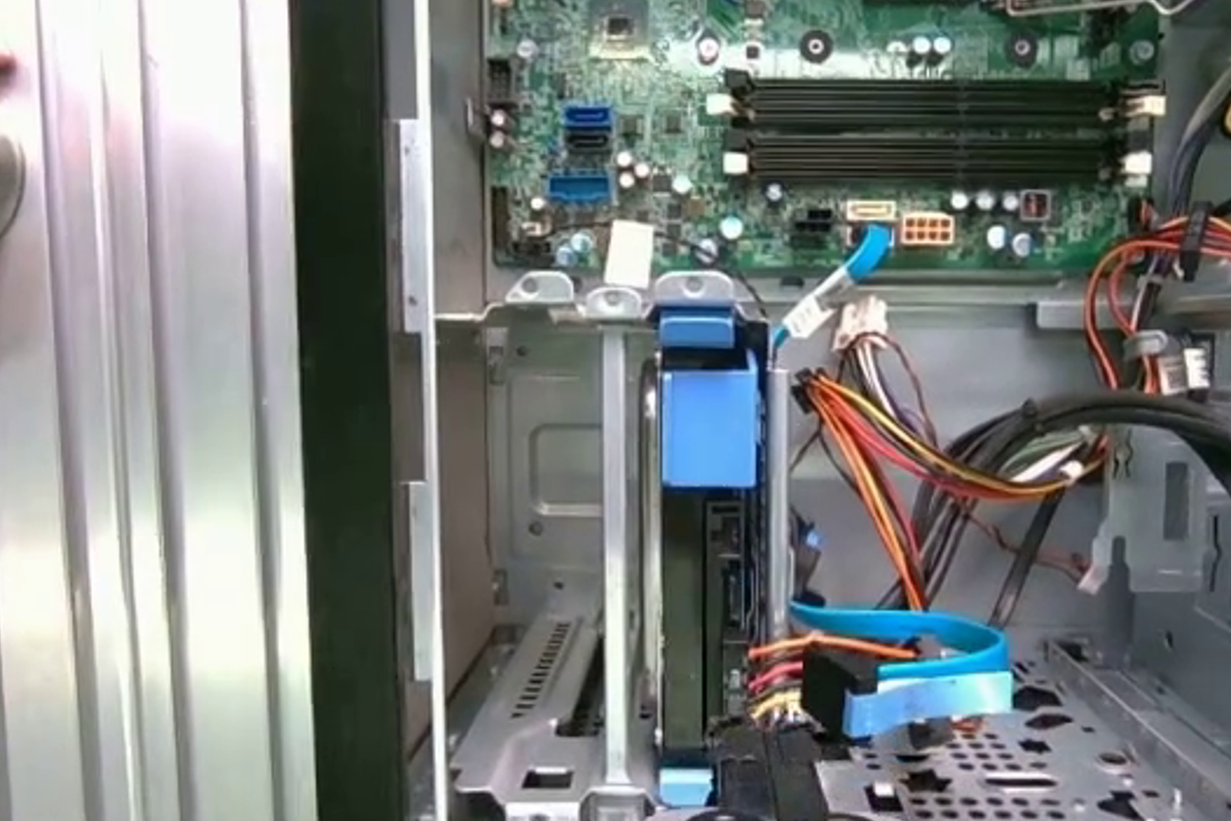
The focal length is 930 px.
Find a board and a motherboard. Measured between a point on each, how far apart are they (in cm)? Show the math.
Board: at (604, 19), depth ≈ 34.1 cm
Motherboard: at (761, 52), depth ≈ 34.1 cm
Difference across the image ≈ 5.9 cm
Depth difference = 34.1 - 34.1 = 0.0 cm
Total distance = √(difference across the image² + depth difference²) = √(5.9² + 0.0²) = 5.9 cm
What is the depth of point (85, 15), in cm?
35.6
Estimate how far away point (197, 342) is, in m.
0.369
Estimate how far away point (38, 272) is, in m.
0.366
